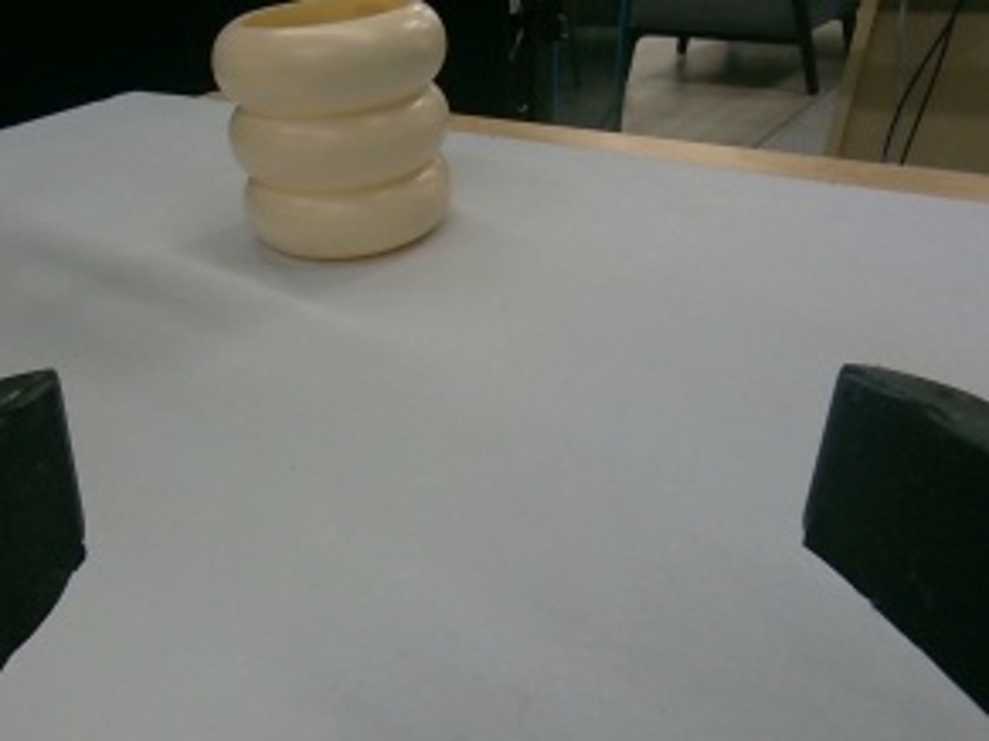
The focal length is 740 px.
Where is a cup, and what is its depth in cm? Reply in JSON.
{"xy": [338, 130], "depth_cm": 30.9}
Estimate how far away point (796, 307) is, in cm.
27.4
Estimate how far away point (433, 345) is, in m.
0.278
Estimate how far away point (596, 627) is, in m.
0.169
